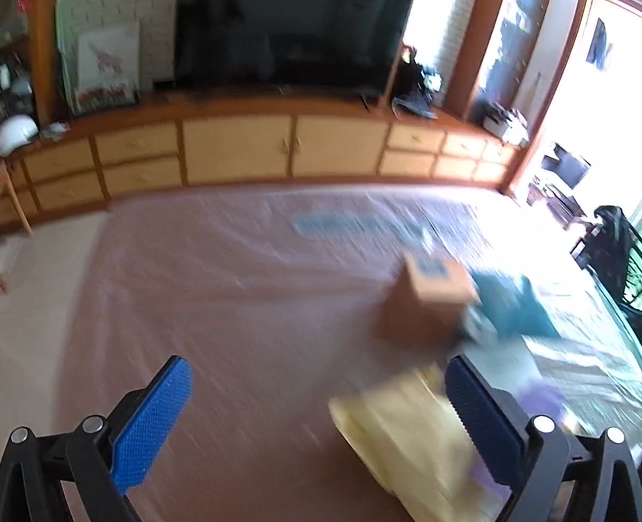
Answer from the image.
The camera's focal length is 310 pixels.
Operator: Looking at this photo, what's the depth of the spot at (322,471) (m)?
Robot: Close to 0.156 meters.
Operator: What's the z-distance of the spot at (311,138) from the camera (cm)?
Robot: 154.4 centimeters from the camera.
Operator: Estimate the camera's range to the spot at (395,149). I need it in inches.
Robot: Approximately 69.7 inches.
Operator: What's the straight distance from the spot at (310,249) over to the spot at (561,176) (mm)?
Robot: About 3571 millimeters apart.
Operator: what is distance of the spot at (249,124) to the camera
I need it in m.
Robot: Approximately 1.365 meters.
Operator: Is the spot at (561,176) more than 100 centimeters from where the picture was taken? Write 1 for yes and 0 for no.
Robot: 1
